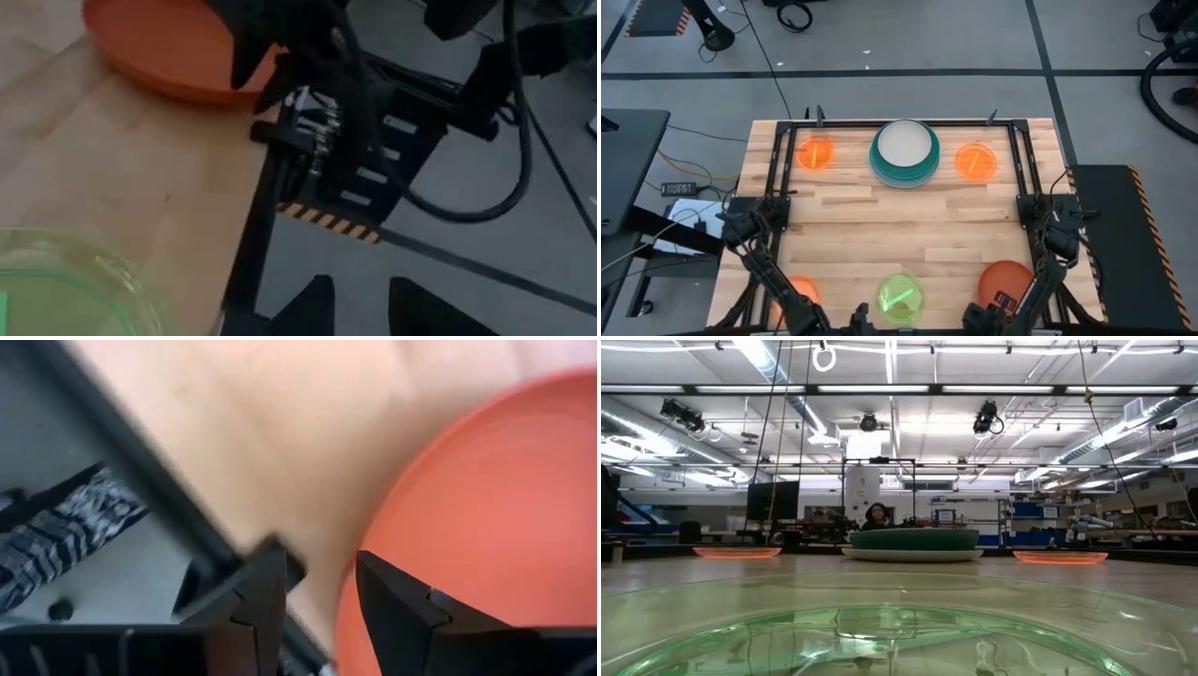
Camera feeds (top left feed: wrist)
In the approach direction, what's the distance between the fingertips and the lime green plate @ [14, 329]? Reply in plain English.
=> Approx. 87 mm.
How do I reposition the tool tip sideways and up or down so it's aimed at the lime green plate @ [14, 329]? Reply in plain English.
=> That's 166 mm left and 67 mm down.
